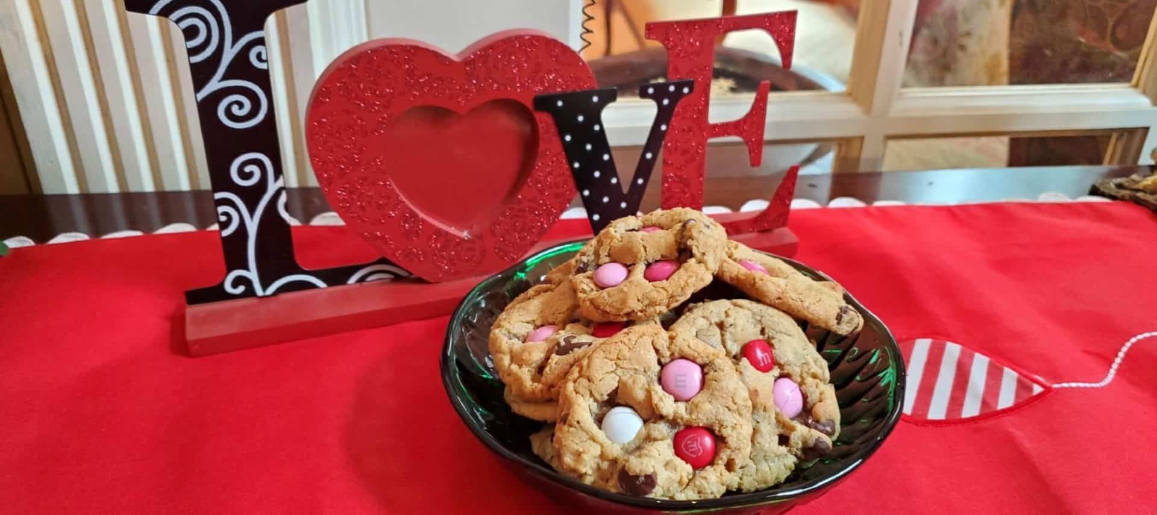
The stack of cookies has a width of 6 inches.
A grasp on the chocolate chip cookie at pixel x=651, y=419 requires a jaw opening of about 3 inches.
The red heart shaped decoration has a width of 5 inches.
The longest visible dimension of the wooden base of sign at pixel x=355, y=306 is 14 inches.
